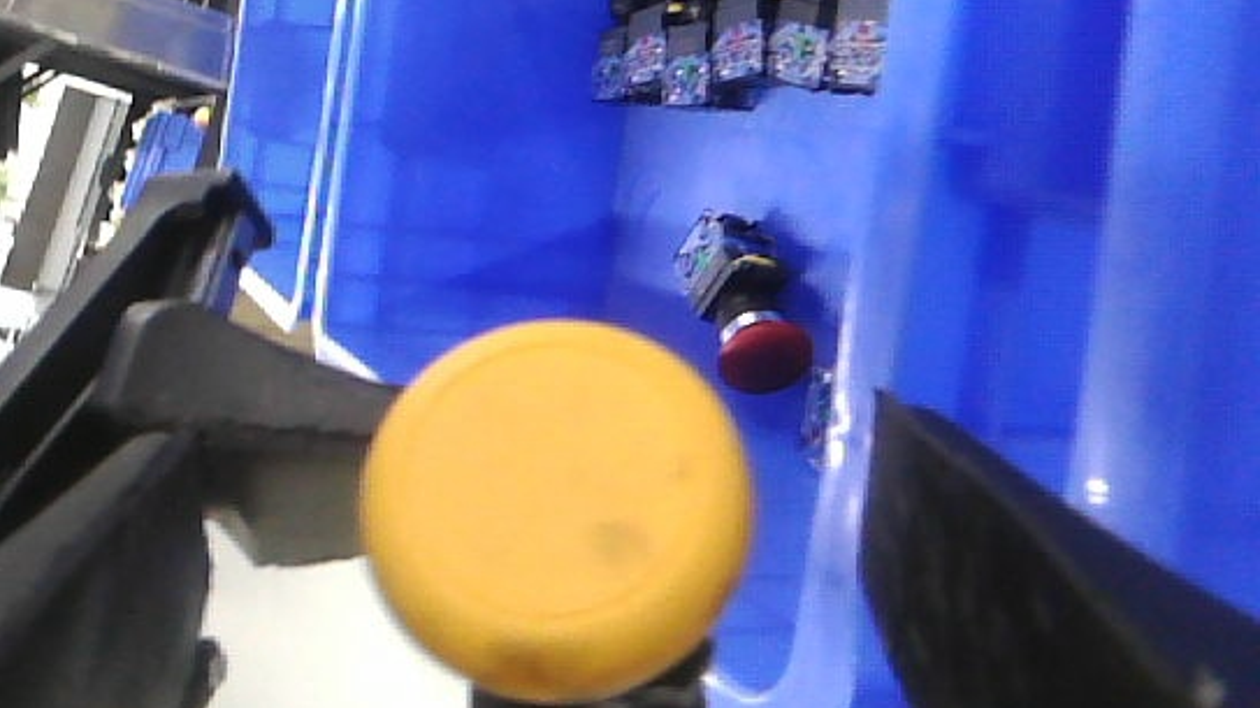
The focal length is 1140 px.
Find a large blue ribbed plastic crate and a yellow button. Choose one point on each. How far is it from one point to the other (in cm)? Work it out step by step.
Large blue ribbed plastic crate: at (1015, 230), depth ≈ 20.1 cm
Yellow button: at (560, 507), depth ≈ 11.4 cm
Gap in the image plane ≈ 8.7 cm
Depth gap = 20.1 - 11.4 = 8.7 cm
Straight-line distance = sqrt(gap in the image plane^2 + depth gap^2) = sqrt(8.7^2 + 8.7^2) = 12.3 cm
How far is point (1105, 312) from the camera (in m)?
0.160
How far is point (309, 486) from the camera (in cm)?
17.0
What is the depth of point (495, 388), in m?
0.123
